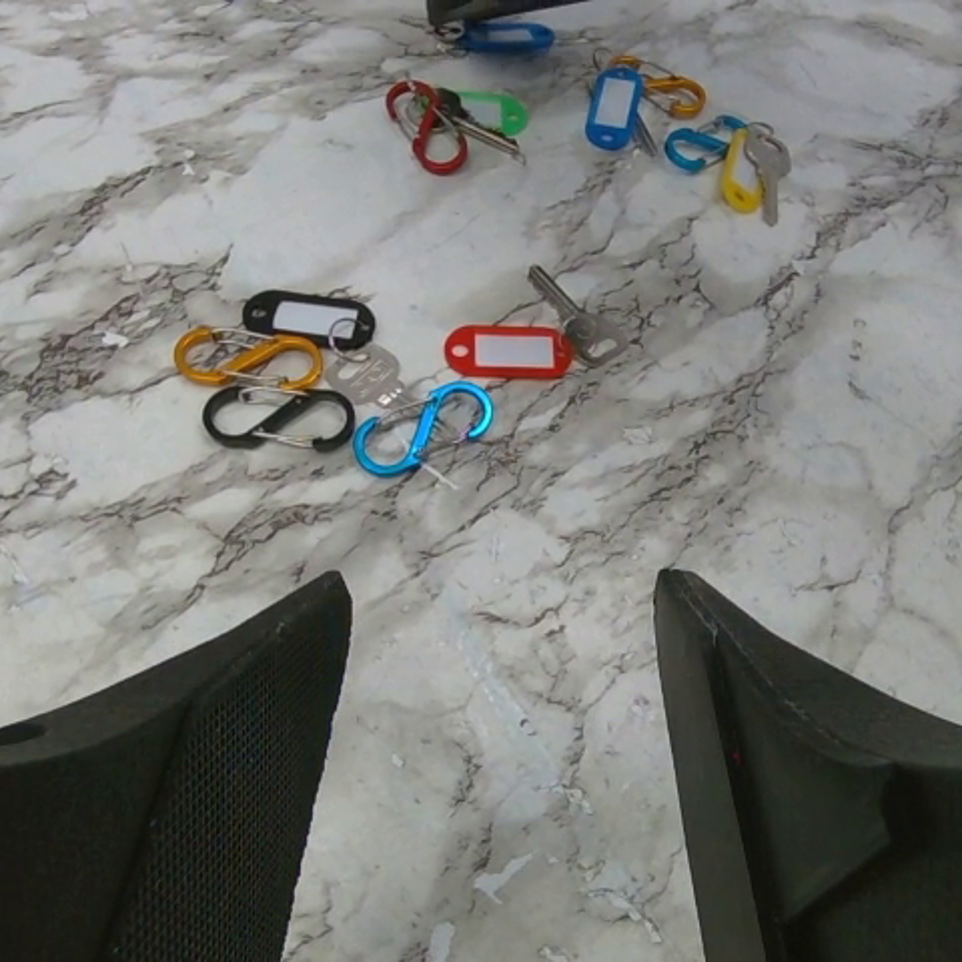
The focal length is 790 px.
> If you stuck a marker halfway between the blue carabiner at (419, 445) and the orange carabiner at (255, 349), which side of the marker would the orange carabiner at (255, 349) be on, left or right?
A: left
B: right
A
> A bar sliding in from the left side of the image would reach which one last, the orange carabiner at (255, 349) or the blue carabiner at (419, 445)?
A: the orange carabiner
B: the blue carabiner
B
